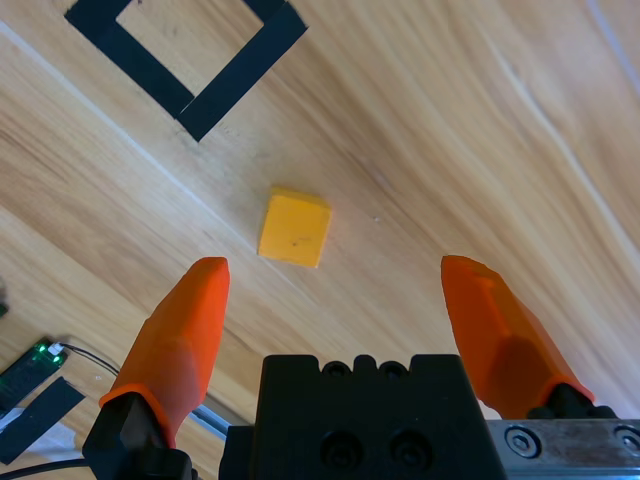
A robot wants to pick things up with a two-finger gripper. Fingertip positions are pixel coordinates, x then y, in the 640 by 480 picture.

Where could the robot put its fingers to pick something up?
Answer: [[246, 211], [333, 230]]

